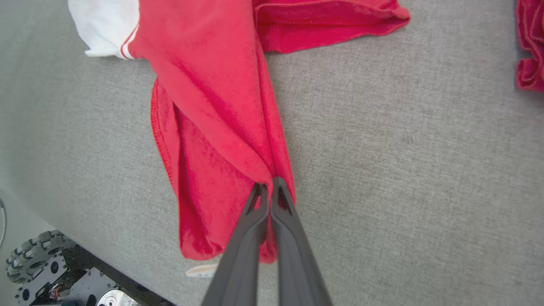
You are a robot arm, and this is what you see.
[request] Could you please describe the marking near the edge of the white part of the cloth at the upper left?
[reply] Thin red stripes
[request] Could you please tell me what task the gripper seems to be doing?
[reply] Handling or folding a garment
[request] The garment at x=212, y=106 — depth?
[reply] roughly 11.6 cm
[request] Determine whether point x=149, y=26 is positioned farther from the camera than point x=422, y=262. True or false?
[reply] true
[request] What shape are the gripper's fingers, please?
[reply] Long and tapered
